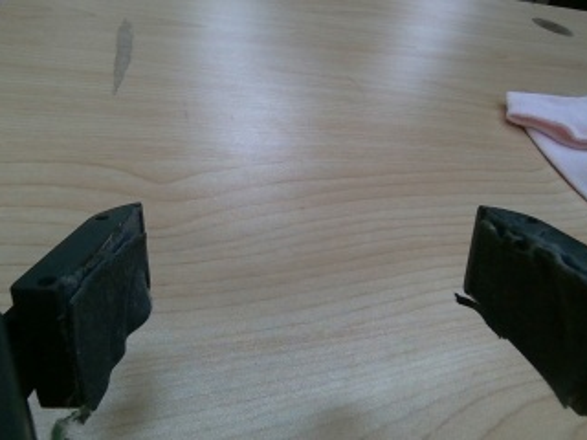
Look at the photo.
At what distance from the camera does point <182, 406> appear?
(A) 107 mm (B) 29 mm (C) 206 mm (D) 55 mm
A

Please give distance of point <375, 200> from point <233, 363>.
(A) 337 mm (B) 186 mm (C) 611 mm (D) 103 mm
D

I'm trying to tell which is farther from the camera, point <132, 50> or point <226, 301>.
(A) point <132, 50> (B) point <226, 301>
A

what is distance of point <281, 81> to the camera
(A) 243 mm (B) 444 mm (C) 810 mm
A

